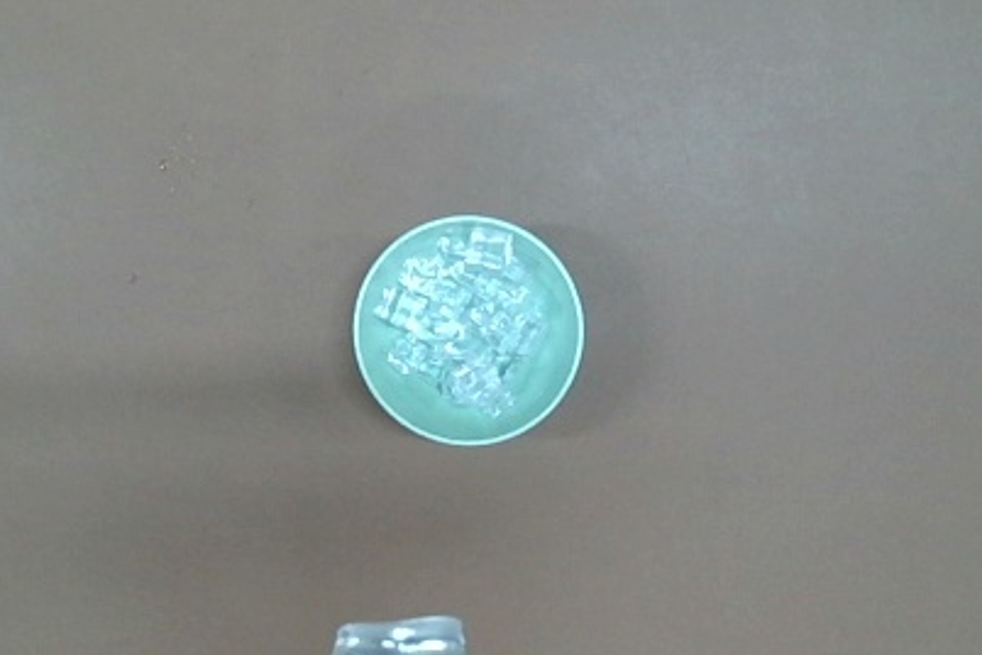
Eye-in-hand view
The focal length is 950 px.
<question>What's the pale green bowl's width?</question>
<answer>5.4 inches</answer>
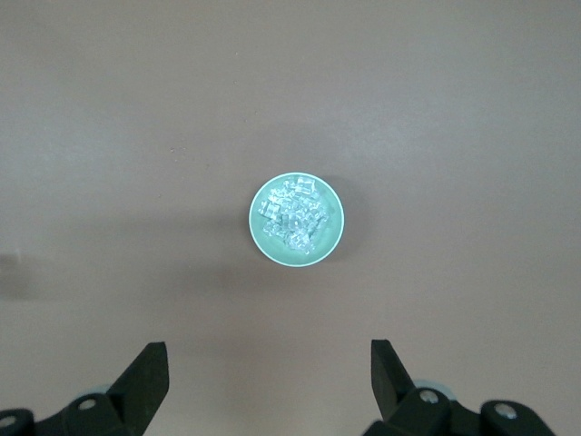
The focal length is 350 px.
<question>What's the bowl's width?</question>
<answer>5.3 inches</answer>
